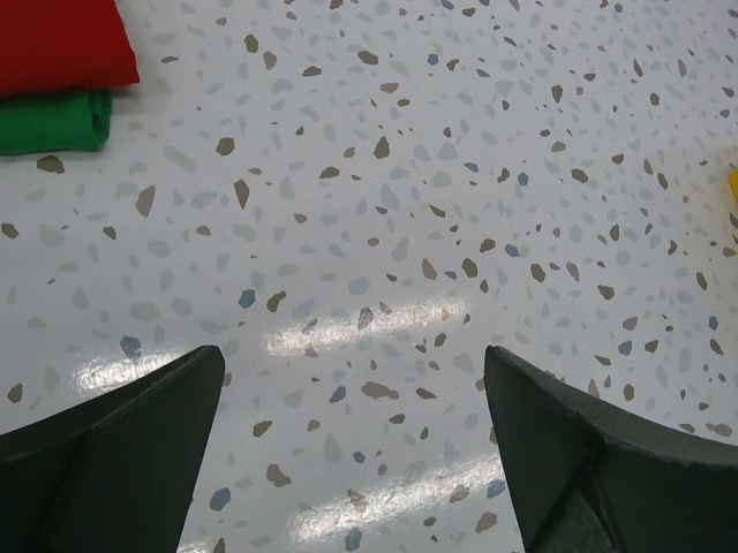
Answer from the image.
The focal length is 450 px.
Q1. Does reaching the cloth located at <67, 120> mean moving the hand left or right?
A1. Going by the photo, left.

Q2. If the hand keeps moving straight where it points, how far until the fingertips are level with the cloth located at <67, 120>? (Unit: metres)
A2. Around 0.227 m forward.

